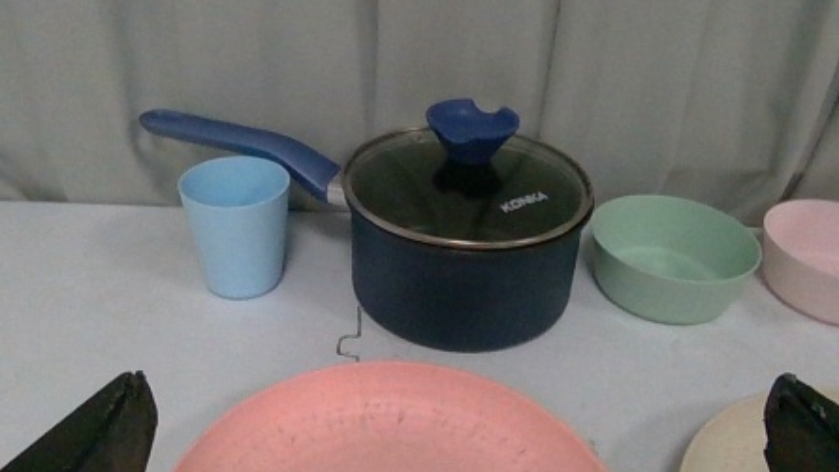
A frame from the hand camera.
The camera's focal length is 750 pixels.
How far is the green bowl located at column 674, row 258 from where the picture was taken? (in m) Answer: 0.593 m
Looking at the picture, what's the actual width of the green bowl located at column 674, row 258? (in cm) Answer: 11.8 cm
